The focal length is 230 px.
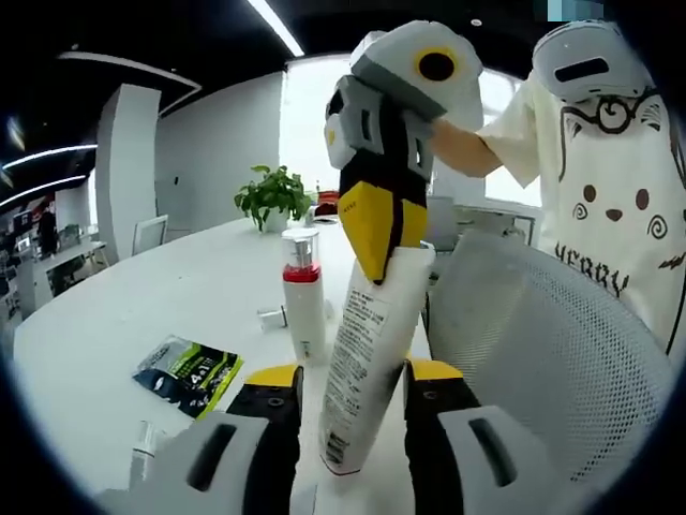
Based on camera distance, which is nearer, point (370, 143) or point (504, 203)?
point (370, 143)

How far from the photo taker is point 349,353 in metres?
0.11

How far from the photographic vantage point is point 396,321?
100 mm

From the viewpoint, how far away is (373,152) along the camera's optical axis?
114 mm

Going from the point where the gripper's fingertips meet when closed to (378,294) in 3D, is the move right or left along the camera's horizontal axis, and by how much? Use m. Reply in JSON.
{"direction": "right", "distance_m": 0.018}

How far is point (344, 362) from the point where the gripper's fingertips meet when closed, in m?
0.01

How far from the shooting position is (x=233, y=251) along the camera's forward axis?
763mm

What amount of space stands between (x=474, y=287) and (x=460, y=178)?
2385 mm

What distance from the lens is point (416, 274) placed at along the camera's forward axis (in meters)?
0.10

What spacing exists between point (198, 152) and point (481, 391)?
11.460ft

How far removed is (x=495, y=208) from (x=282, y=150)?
8.590 feet

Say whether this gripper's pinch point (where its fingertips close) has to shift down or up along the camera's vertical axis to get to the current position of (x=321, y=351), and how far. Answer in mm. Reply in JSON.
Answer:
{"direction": "down", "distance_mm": 65}

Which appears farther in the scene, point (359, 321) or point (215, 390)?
point (215, 390)

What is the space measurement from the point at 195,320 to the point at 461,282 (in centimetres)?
45.8

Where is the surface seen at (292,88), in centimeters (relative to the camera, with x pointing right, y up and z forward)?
(-69.5, 207.3, 217.1)

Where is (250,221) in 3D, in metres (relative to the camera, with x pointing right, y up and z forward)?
(-0.679, 0.240, 1.452)

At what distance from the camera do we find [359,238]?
0.11 meters

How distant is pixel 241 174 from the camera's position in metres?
2.46

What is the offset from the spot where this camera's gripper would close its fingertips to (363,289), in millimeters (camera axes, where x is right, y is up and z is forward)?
(11, 33, -6)

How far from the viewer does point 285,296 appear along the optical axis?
236 millimetres

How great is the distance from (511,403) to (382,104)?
29.3cm

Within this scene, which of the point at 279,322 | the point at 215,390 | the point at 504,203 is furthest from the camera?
the point at 504,203

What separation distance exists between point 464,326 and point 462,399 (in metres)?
0.24

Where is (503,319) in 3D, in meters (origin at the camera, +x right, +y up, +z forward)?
(0.186, -0.076, 0.218)

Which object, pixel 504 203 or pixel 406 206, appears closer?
pixel 406 206

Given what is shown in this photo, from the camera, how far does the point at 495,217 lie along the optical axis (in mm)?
2179

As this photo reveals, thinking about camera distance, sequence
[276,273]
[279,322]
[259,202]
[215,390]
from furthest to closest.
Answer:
1. [259,202]
2. [276,273]
3. [279,322]
4. [215,390]
